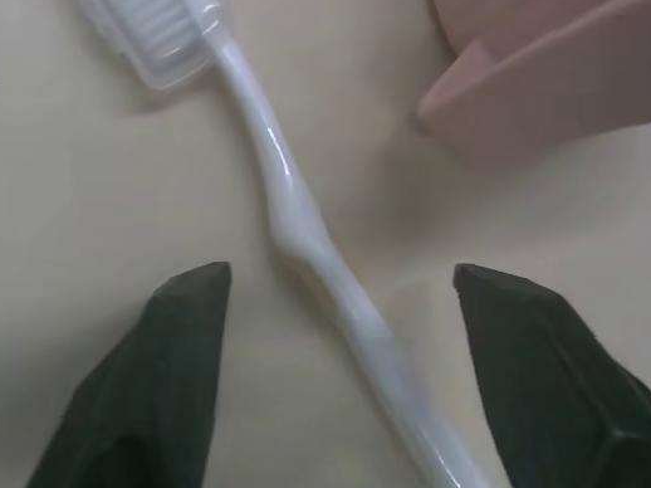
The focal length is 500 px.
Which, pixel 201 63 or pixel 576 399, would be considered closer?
pixel 576 399

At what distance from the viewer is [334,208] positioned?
4.38 inches

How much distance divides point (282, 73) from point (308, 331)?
5.8 cm

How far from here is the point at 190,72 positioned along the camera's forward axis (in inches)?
4.02

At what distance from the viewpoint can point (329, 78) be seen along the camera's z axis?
11.5 centimetres

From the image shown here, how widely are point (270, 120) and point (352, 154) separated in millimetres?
21

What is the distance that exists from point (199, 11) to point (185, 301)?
60mm

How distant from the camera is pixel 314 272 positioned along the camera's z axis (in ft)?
0.34

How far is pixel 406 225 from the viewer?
11.5 cm

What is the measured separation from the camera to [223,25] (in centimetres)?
10.0

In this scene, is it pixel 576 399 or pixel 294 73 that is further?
pixel 294 73

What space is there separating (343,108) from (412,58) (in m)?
0.02

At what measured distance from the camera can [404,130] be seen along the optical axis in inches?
4.68

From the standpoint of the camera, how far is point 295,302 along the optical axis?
10.7cm

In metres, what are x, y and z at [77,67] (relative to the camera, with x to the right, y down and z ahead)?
(-0.052, -0.037, 0.102)

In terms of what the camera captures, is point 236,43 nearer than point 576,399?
No

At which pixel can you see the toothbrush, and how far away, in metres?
(288, 205), 0.104 metres

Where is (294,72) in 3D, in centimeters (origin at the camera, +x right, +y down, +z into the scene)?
(-0.7, -3.9, 11.2)
